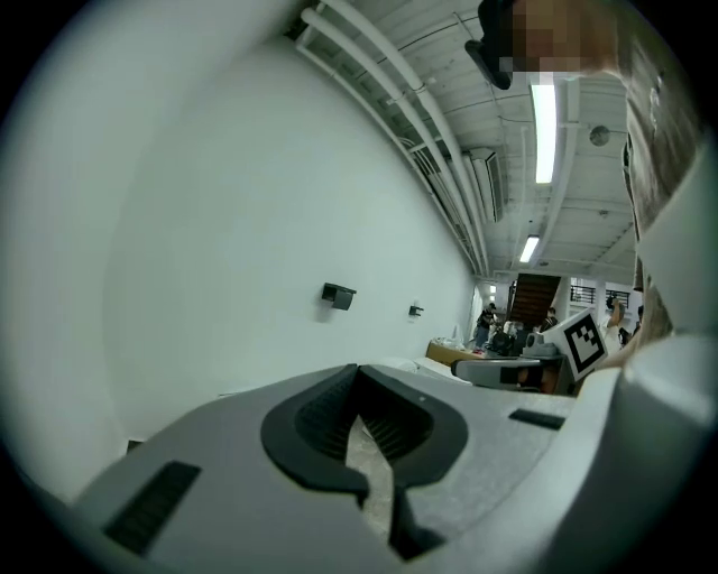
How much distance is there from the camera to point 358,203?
43.59 inches

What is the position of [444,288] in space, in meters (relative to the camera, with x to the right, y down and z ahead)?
(1.346, 0.069, 2.481)

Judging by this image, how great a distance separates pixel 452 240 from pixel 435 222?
813mm

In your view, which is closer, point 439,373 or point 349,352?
point 349,352

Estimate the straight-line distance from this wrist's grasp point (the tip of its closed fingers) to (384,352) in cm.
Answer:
150.9

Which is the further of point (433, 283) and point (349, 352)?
point (433, 283)

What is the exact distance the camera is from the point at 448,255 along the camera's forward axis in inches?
98.31

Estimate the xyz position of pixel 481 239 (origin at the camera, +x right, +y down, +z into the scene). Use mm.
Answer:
(2125, -778, 2503)

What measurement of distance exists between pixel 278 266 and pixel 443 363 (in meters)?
2.25

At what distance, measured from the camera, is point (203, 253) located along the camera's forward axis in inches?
21.56

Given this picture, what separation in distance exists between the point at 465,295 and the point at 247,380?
4234 millimetres

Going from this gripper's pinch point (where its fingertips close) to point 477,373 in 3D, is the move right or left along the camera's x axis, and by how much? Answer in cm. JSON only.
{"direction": "right", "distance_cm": 12.5}

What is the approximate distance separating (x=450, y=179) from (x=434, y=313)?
5.625ft

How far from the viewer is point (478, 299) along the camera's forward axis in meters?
4.70

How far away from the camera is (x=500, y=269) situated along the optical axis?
11.689 ft

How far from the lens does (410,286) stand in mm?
1697

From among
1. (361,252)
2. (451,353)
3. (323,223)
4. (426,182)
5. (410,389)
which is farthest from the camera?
(451,353)

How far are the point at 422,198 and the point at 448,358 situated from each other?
202.5 cm

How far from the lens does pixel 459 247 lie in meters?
2.95

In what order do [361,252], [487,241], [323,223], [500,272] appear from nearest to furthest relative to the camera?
[323,223]
[361,252]
[487,241]
[500,272]

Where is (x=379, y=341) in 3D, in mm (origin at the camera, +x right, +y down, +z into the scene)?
(183, 496, 1419)

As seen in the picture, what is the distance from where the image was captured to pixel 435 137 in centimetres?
116.1

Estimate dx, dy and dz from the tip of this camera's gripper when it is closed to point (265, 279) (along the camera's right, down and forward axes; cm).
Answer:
(-45.1, -7.5, 63.7)

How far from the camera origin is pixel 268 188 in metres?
0.70

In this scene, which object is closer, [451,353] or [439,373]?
[439,373]

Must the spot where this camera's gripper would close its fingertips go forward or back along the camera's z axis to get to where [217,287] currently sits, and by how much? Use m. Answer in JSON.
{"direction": "forward", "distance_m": 0.489}

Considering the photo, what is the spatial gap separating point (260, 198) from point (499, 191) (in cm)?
253.2
